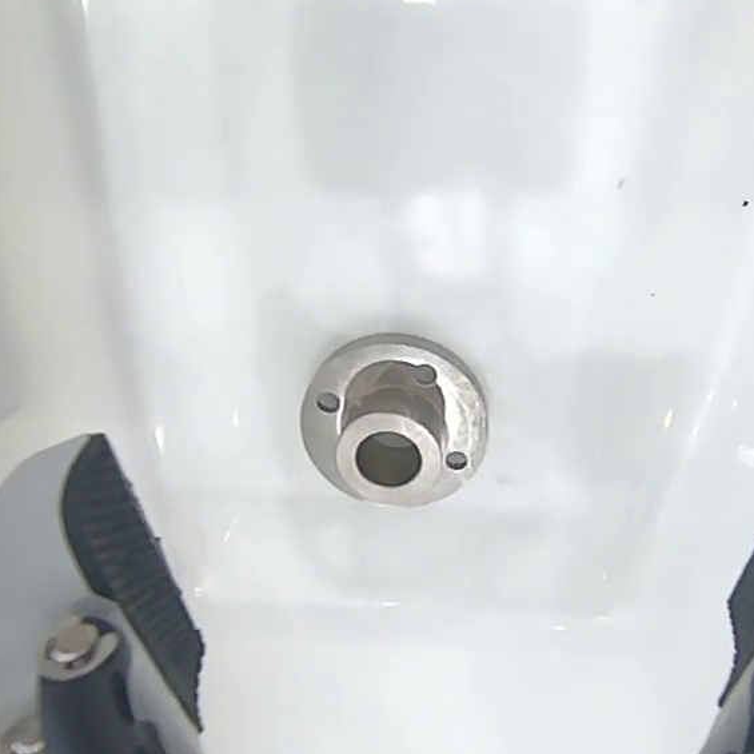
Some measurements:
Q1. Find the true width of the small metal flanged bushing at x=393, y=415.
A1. 5.5 cm.

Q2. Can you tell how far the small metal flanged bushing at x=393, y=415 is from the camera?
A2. 17.0 cm.

